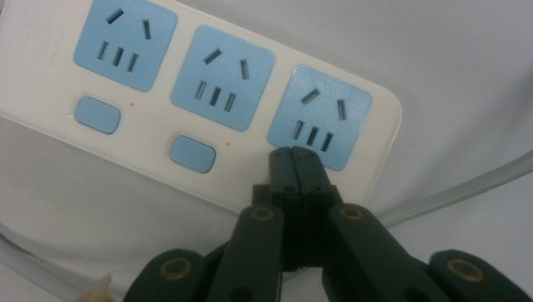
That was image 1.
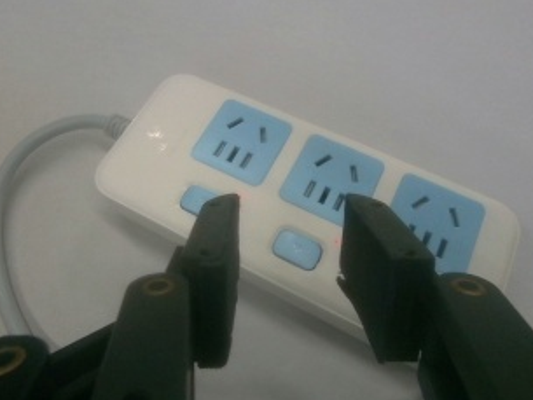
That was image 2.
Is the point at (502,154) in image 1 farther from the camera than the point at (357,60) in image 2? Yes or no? No
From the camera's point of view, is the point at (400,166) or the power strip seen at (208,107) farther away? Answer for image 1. The point at (400,166)
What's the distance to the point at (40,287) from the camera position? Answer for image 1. 14.2 cm
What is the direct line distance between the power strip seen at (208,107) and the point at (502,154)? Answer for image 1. 14.9 cm
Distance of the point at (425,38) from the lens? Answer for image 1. 13.6 cm
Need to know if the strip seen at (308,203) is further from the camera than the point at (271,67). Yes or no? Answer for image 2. No
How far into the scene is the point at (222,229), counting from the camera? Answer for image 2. 8.3 cm
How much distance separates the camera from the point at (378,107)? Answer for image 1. 10.9 cm
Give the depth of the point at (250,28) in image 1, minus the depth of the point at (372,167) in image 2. -2.0 cm
